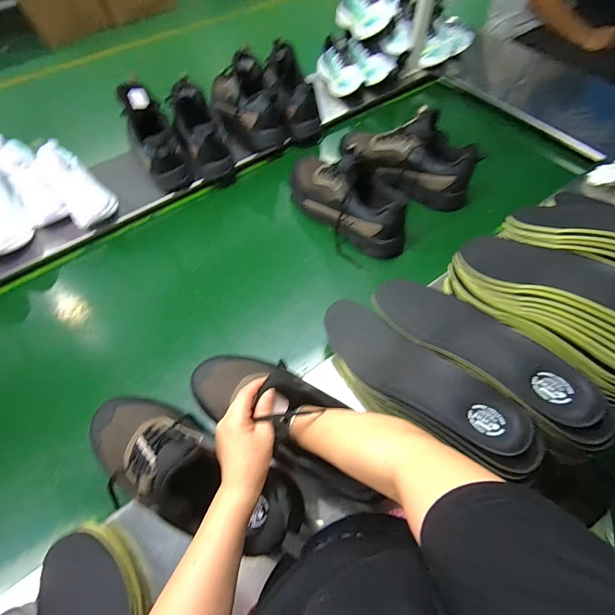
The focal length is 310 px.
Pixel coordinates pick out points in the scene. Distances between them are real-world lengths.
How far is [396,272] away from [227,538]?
535 mm

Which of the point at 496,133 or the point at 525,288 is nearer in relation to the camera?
the point at 525,288

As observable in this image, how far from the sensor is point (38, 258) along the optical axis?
0.712 metres

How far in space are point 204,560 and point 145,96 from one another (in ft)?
2.987

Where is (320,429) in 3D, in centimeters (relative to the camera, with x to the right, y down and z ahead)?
(1.5, 13.9, 35.5)

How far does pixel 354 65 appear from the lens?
3.092 ft

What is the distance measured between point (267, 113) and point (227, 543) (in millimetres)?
843

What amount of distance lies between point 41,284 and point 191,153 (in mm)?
447

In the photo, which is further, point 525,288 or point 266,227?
point 266,227

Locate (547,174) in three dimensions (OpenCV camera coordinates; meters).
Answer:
(0.772, -0.428, 1.006)

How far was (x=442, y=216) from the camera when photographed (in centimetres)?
88.2

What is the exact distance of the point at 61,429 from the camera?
54.0 cm

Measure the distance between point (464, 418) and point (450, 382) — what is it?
0.163 ft

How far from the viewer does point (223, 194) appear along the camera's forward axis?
2.671ft

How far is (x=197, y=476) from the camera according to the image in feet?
1.144

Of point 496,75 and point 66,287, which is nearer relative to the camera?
point 66,287

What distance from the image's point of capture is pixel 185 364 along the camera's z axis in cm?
60.2

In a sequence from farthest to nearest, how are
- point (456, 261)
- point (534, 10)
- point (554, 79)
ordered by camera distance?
point (554, 79), point (534, 10), point (456, 261)

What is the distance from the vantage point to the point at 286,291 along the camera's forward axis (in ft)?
2.172

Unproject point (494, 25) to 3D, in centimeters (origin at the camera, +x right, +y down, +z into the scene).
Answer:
(85.9, -129.9, 143.9)

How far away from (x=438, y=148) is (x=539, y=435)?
57.2cm

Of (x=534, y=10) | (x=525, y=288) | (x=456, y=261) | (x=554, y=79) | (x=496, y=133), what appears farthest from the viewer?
(x=554, y=79)

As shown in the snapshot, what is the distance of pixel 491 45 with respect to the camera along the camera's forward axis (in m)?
1.459
